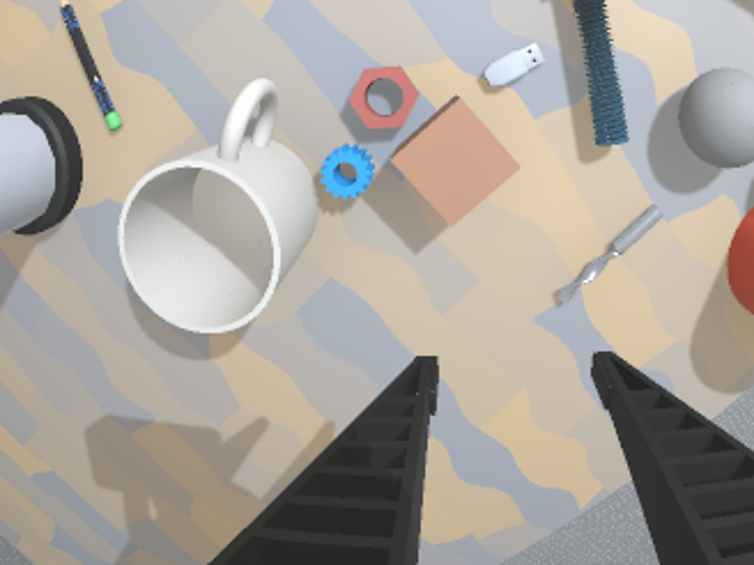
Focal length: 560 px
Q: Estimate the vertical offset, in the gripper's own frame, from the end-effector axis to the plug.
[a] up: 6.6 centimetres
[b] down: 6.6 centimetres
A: a
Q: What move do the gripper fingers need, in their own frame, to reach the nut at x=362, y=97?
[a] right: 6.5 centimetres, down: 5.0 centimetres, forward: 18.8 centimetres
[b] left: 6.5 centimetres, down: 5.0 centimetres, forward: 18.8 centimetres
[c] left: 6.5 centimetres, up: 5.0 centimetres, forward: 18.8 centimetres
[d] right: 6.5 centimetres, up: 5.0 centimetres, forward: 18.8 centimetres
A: c
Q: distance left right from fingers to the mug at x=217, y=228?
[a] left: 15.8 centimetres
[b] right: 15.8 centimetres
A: a
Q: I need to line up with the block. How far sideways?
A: left: 1.6 centimetres
